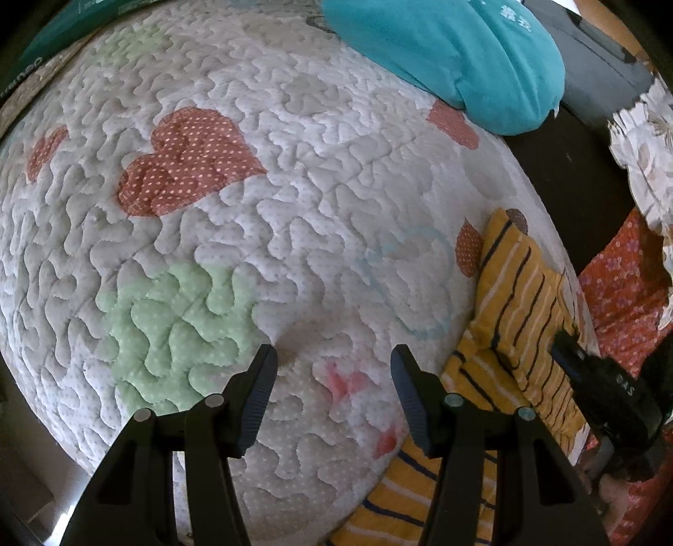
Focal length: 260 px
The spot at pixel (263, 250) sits five inches from the camera.
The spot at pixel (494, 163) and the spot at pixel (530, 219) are four inches apart.
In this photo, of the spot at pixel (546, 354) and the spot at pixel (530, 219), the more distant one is the spot at pixel (530, 219).
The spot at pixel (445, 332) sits seven inches from the camera.
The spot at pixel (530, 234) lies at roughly eleven inches from the camera.
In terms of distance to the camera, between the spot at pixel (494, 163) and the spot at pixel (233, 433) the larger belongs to the spot at pixel (494, 163).
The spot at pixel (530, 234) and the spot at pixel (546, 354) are seven inches apart.
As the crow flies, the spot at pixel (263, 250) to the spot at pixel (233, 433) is four inches.
